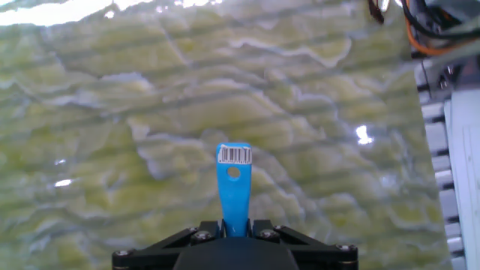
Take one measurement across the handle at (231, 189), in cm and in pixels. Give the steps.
Real size ≈ 1.5 cm
Endpoints: (218, 189), (250, 189)
Apparent size = 250 - 218 = 32 px
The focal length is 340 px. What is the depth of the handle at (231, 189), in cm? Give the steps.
Depth = focal length × real size / apparent size = 340 × 1.5 / 32 = 15.9 cm
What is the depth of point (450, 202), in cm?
39.5
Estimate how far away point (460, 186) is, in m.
0.39
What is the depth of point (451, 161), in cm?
39.5
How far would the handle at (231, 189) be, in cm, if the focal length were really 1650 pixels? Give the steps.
Depth = focal length × real size / apparent size = 1650 × 1.5 / 32 = 77.3 cm
